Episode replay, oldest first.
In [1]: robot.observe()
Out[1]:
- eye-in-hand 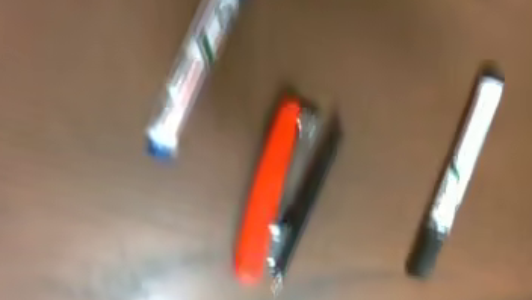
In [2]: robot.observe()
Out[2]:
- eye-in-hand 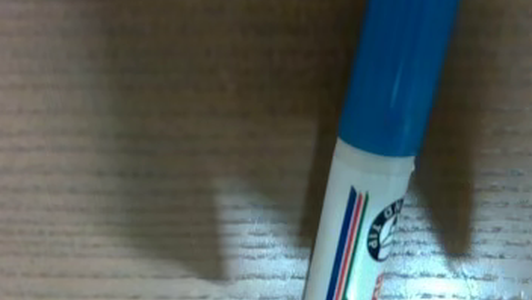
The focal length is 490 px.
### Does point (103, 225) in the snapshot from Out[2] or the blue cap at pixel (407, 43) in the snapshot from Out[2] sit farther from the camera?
Point (103, 225) in the snapshot from Out[2] is further.

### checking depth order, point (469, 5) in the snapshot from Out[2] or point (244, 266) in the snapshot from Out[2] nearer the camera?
The closer one is point (469, 5) in the snapshot from Out[2].

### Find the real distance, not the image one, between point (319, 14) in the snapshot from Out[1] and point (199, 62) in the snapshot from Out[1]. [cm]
My estimate is 7.8 cm.

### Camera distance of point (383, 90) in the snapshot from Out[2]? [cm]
The depth is 8.0 cm.

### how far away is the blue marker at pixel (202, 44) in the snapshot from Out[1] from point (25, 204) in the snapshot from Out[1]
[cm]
It's about 13.0 cm.

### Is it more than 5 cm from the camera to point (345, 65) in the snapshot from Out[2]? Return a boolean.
True

